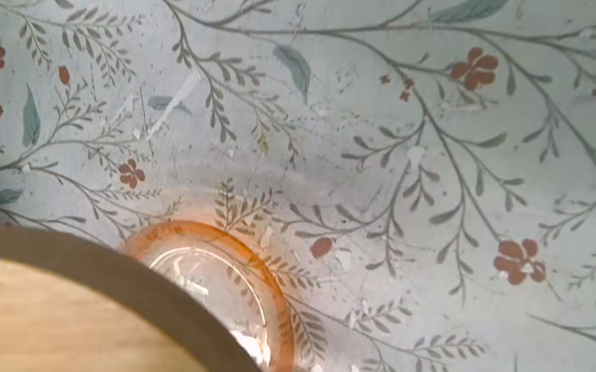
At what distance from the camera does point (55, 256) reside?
64mm

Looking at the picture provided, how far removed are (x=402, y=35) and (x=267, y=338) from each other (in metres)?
0.14

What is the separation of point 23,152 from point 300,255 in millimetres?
162

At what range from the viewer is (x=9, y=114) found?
0.24 m

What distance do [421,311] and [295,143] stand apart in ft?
0.29

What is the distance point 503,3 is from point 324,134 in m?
0.08

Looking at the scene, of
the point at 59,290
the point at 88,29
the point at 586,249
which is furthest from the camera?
the point at 88,29

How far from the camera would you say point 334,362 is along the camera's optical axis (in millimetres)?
220

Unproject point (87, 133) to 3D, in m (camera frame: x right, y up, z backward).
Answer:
(-0.113, 0.026, -0.231)

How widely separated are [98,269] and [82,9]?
0.21 metres

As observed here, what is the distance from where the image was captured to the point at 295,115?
21.5 centimetres

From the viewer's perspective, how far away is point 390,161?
0.21 metres

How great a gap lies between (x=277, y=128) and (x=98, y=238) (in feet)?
0.37

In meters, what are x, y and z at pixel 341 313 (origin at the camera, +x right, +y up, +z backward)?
(0.018, -0.056, -0.218)

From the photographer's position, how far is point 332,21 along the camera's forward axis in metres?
0.21

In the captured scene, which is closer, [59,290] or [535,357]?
[59,290]

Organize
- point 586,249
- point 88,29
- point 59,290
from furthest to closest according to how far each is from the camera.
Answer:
point 88,29, point 586,249, point 59,290

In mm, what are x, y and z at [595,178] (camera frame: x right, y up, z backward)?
(112, 2, -200)

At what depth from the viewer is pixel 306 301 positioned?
0.22 metres

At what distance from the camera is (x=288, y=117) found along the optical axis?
0.21m

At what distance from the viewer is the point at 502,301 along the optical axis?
20.8 centimetres

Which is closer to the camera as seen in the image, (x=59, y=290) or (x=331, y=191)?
(x=59, y=290)

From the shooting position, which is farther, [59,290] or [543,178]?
[543,178]
